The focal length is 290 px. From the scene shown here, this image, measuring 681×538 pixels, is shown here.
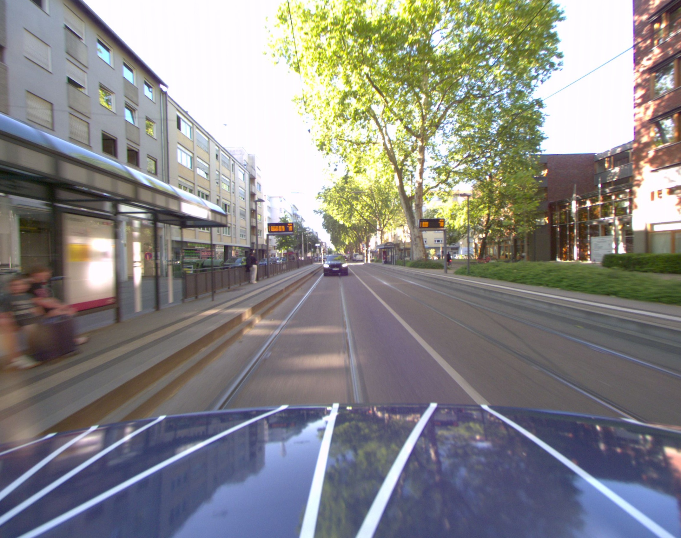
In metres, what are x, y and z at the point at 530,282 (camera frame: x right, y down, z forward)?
(7.25, 0.50, 11.22)

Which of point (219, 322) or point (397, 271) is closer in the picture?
point (219, 322)

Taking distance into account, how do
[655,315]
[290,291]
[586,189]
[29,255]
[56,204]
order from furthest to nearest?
[586,189]
[29,255]
[290,291]
[655,315]
[56,204]

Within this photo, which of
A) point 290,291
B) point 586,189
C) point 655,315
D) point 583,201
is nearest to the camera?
point 655,315

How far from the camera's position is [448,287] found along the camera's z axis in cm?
1281

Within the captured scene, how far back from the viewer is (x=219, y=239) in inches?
1292

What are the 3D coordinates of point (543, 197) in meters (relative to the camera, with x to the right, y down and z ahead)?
(23.77, -8.44, 34.01)

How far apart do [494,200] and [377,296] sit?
26561 millimetres

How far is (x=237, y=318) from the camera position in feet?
21.1

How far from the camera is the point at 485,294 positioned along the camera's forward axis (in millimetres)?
9845

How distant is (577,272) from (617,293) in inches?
105

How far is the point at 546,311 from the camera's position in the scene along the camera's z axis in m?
7.06

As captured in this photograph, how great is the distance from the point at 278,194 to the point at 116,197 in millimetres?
71280

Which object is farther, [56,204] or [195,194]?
[195,194]

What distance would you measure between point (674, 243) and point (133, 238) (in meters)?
25.9

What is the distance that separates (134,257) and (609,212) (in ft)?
149

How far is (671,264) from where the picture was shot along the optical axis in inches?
593

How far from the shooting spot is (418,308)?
8938mm

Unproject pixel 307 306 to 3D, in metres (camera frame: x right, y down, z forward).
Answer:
(-1.14, 1.26, 9.86)

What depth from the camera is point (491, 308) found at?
870 cm

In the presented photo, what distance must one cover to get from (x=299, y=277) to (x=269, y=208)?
56.4 meters

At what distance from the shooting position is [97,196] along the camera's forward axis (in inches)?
151
